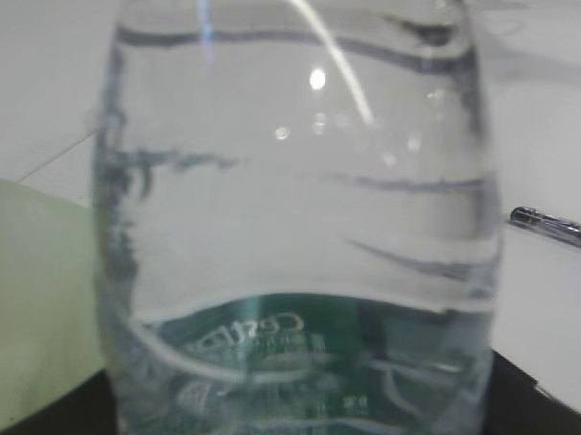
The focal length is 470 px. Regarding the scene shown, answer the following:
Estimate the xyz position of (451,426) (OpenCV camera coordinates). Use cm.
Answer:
(2.6, 3.3, 7.7)

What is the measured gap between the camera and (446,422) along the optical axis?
3.15 inches

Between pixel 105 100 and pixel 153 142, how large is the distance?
8.2 centimetres

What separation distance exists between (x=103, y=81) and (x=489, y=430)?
16.17 inches

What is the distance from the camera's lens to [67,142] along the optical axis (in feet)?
1.081

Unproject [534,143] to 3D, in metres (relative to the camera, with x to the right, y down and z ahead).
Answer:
(0.161, -0.049, 0.313)

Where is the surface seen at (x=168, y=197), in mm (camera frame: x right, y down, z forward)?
(-71, -12, 276)

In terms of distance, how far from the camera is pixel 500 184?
0.915 ft

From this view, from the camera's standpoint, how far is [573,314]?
0.206 meters

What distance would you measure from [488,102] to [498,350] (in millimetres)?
230

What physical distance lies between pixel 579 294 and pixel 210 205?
0.189m

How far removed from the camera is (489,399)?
73mm

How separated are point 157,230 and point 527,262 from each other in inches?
7.39

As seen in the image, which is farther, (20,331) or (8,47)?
(8,47)

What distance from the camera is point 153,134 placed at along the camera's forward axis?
0.323 metres

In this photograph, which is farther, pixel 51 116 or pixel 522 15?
pixel 522 15

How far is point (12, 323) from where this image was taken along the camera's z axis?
0.629 ft

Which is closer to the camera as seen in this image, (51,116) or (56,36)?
(51,116)

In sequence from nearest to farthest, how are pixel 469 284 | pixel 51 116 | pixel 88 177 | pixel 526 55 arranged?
pixel 469 284, pixel 88 177, pixel 51 116, pixel 526 55

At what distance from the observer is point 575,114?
0.342m

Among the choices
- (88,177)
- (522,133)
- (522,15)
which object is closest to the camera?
(88,177)

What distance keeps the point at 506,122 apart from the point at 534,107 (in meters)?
0.036

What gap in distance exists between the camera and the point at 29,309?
7.62 inches
